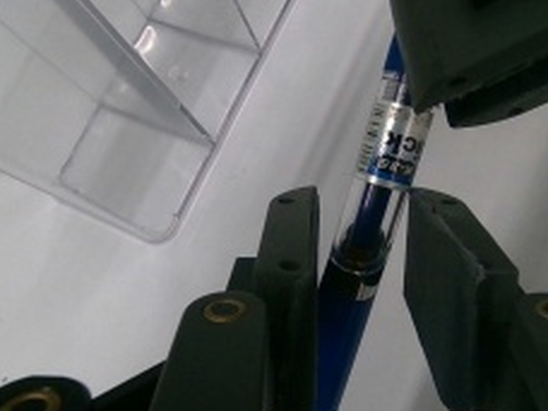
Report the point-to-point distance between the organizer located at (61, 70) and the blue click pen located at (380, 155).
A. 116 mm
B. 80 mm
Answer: B. 80 mm
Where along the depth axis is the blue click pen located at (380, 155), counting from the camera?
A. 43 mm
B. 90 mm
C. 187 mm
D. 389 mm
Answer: B. 90 mm
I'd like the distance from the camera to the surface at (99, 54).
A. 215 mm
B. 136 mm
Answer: B. 136 mm
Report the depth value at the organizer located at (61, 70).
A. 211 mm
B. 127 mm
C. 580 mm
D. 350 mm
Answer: B. 127 mm
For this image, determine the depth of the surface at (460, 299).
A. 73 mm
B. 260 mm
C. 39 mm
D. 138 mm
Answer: A. 73 mm
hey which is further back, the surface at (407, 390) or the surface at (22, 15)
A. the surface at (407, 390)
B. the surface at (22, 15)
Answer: A. the surface at (407, 390)
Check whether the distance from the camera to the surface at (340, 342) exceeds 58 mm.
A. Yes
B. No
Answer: A. Yes
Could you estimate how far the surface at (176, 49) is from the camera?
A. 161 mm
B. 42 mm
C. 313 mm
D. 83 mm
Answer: A. 161 mm
